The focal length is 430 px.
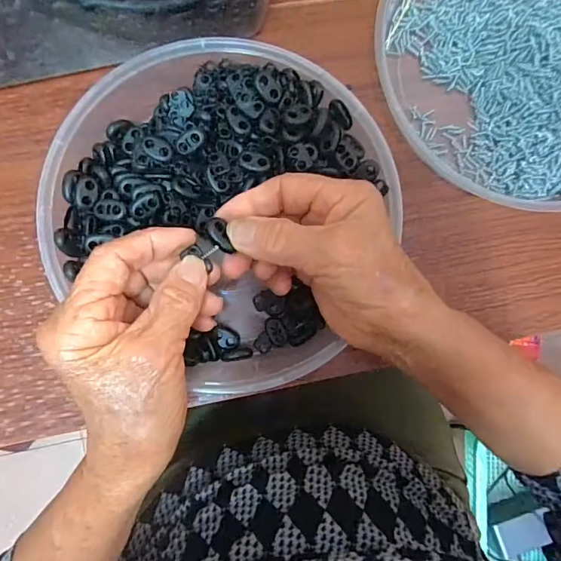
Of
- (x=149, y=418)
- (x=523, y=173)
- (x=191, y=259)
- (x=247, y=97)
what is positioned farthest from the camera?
(x=523, y=173)

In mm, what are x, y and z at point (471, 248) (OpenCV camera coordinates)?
(147, -25, 328)

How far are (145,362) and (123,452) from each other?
0.044 meters

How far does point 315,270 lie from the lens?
0.208 m

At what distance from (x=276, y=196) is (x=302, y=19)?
179 millimetres

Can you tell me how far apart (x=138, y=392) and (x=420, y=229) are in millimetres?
238

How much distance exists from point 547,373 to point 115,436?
23.2 cm

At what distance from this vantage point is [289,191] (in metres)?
0.229

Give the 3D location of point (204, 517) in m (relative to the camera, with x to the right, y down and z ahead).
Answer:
(-0.053, 0.166, 0.298)

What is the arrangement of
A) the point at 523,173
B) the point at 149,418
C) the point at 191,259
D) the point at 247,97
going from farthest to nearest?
1. the point at 523,173
2. the point at 247,97
3. the point at 191,259
4. the point at 149,418

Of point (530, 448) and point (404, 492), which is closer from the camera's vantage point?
point (530, 448)

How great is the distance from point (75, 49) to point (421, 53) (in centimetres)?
25.0

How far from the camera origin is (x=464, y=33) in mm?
326

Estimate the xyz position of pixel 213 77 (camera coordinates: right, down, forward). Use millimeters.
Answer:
(-46, -138, 290)

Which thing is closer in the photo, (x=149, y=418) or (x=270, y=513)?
(x=149, y=418)

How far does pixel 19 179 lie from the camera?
0.304 metres

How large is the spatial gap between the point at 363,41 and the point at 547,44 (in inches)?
5.15

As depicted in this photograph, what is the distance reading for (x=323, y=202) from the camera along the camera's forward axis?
22.2 centimetres

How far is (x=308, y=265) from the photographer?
209mm

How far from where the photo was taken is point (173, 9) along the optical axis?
266mm

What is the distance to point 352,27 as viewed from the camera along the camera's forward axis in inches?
12.81

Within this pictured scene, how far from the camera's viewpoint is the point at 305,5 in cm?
32.2

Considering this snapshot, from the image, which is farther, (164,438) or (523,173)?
(523,173)
